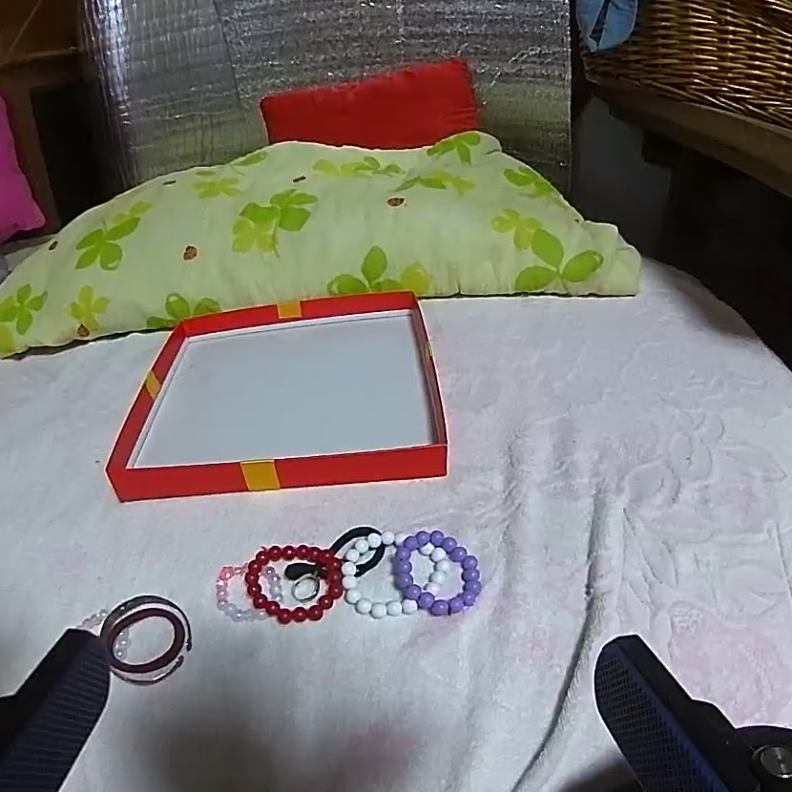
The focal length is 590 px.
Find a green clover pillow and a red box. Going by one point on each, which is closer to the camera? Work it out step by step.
Green clover pillow: at (292, 219), depth ≈ 66.4 cm
Red box: at (404, 460), depth ≈ 42.5 cm
Depths: 42.5 < 66.4
Answer: red box
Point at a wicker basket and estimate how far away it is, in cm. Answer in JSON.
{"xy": [721, 43], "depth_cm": 50.1}
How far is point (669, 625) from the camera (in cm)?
32.0
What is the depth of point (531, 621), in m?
0.335
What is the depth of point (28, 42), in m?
0.829
